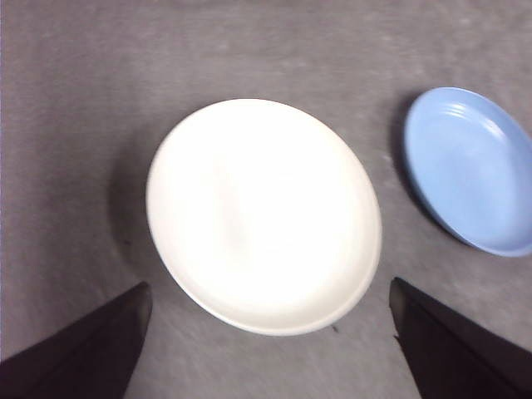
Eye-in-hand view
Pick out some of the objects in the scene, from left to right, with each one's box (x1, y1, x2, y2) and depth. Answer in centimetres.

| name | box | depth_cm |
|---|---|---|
| white plate | [147, 99, 382, 335] | 33.7 |
| blue plate | [404, 87, 532, 256] | 44.7 |

